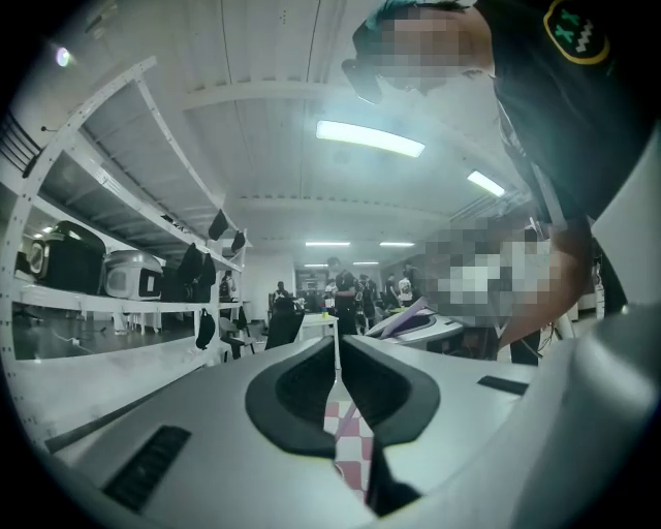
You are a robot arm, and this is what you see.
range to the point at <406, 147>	1.4 m
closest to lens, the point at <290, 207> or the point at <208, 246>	The point at <208, 246>
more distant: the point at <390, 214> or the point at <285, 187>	The point at <390, 214>
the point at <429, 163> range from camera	1.9 m
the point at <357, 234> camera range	4.4 m
